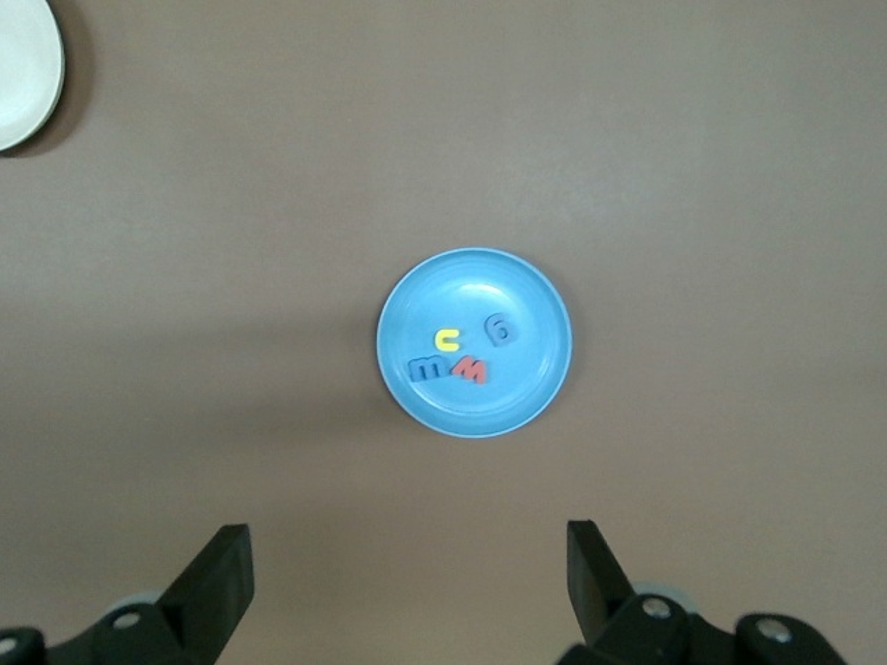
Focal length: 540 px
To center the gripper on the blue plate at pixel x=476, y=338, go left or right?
Right
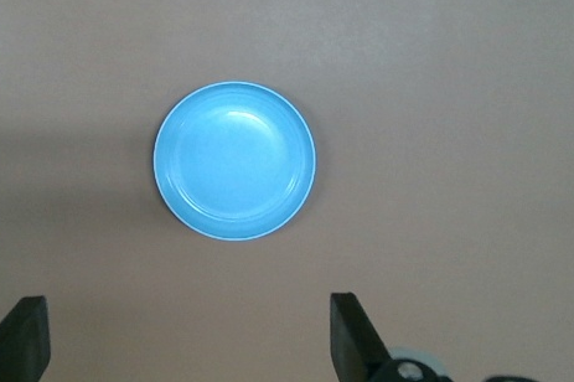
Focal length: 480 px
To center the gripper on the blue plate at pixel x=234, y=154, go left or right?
Right
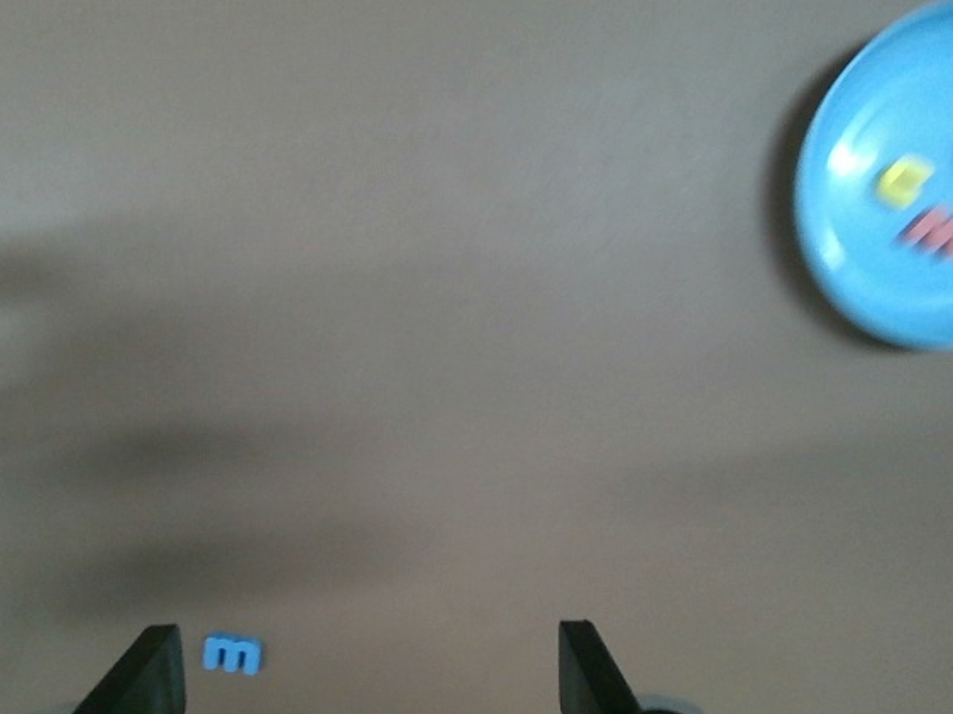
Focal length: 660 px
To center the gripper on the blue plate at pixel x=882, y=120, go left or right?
Right
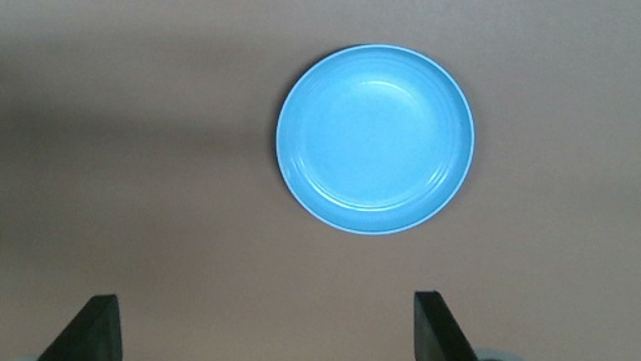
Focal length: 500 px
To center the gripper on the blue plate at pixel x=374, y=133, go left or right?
Right
